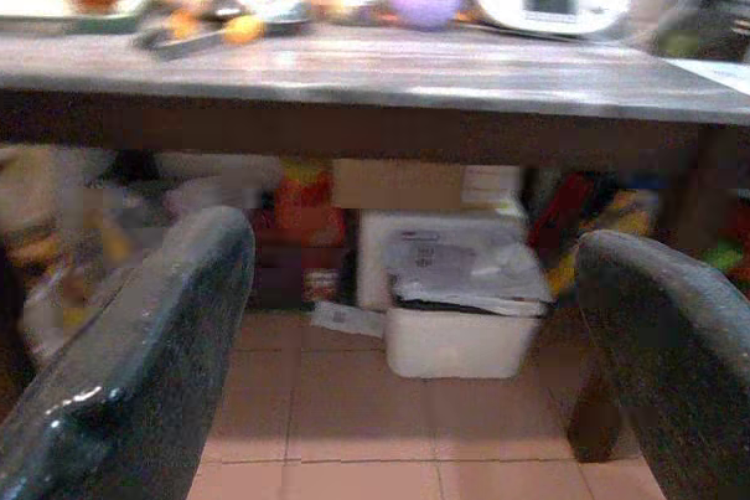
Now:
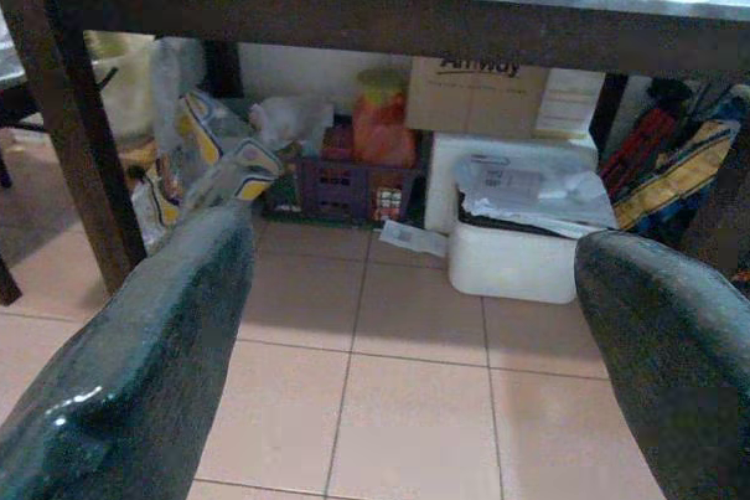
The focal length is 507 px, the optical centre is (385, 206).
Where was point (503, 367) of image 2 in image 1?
[452, 459]
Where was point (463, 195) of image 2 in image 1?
[394, 278]
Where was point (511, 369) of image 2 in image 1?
[459, 460]
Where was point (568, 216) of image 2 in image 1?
[502, 293]
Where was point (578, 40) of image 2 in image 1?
[494, 137]
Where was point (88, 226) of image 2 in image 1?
out of view
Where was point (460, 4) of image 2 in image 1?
[373, 107]
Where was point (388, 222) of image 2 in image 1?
[321, 303]
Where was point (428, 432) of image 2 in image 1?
out of view
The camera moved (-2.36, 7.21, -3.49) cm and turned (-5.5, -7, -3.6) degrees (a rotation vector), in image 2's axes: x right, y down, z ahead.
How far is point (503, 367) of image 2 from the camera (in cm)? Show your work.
Match in image 1: (452, 459)
Lens distortion: small
With the camera's turn undone = (452, 459) rotated by (5.5, 7, 3.6) degrees = (498, 411)
Shift in y = 411 − 367 = 44 px
Pixels from centre = 411 − 206 = 205 px
Depth = (focal length × move down − pixels from centre × move ahead) / shift = (507 × 7.21 − 205 × (-3.49)) / 44 = (3655.47 − (-715.45)) / 44 = 4370.92 / 44 = 99.3 cm
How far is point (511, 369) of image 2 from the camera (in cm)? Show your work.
Match in image 1: (459, 460)
Lens distortion: small
With the camera's turn undone = (459, 460) rotated by (5.5, 7, 3.6) degrees = (505, 413)
Shift in y = 413 − 369 = 44 px
Pixels from centre = 413 − 206 = 207 px
Depth = (focal length × move down − pixels from centre × move ahead) / shift = (507 × 7.21 − 207 × (-3.49)) / 44 = (3655.47 − (-722.43)) / 44 = 4377.9 / 44 = 99.5 cm
